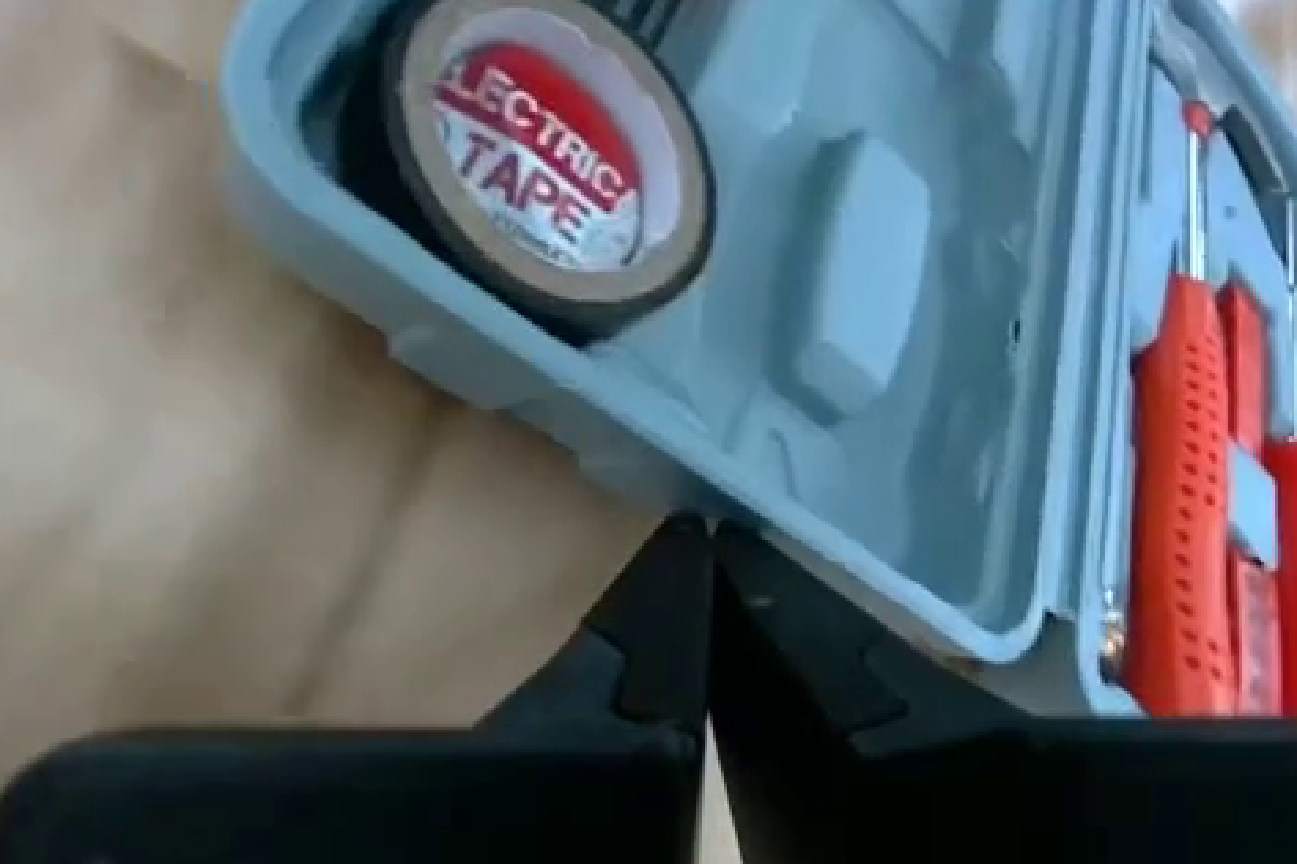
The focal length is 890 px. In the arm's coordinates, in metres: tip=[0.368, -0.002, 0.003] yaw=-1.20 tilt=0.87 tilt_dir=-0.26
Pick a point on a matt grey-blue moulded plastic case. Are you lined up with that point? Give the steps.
Matt grey-blue moulded plastic case: at (865, 399)
Going straight down, the gripper lands at: (706, 563)
Error right in the image: about 0.027 m
Error up in the image: about 0.025 m
Image right, in the arm's axes = (cos(yaw), sin(yaw)) = (cos(-1.20), sin(-1.20)) = (0.362, -0.932)
Image up, in the arm's axes = (-sin(yaw), cos(yaw)) = (0.932, 0.362)
Move = error right * image right + error up * image up = 0.027 * (0.362, -0.932) + 0.025 * (0.932, 0.362) = (0.033, -0.016) m
New position = tip + move = (0.368, -0.002) + (0.033, -0.016) = (0.401, -0.018) m
Distance to move = sqrt(0.033^2 + (-0.016)^2) = 0.037 m
Lined up (within 0.02 m)? 0.037 >= 0.02, so no
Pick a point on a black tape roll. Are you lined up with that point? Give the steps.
Black tape roll: at (549, 182)
Going straight down, the gripper lands at: (706, 563)
Error right in the image: about -0.029 m
Error up in the image: about 0.038 m
Image right, in the arm's axes = (cos(yaw), sin(yaw)) = (cos(-1.20), sin(-1.20)) = (0.362, -0.932)
Image up, in the arm's axes = (-sin(yaw), cos(yaw)) = (0.932, 0.362)
Move = error right * image right + error up * image up = -0.029 * (0.362, -0.932) + 0.038 * (0.932, 0.362) = (0.025, 0.041) m
New position = tip + move = (0.368, -0.002) + (0.025, 0.041) = (0.393, 0.039) m
Distance to move = sqrt(0.025^2 + 0.041^2) = 0.048 m
Lined up (within 0.02 m)? 0.048 >= 0.02, so no
